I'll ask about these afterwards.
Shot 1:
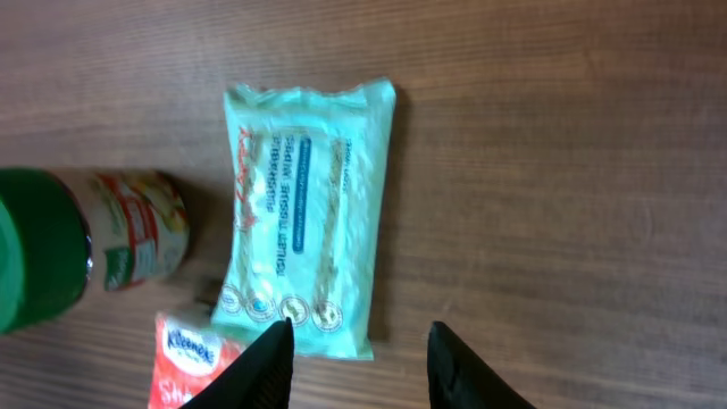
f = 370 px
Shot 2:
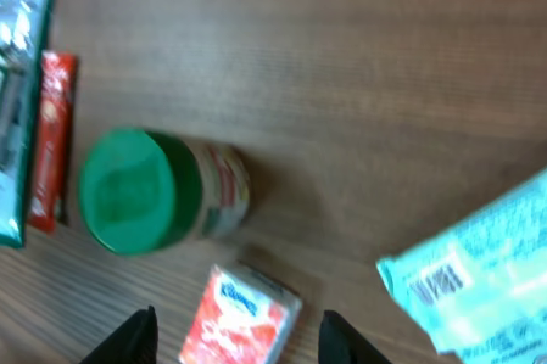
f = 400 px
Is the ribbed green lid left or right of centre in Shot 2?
left
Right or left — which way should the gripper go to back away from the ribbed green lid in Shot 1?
right
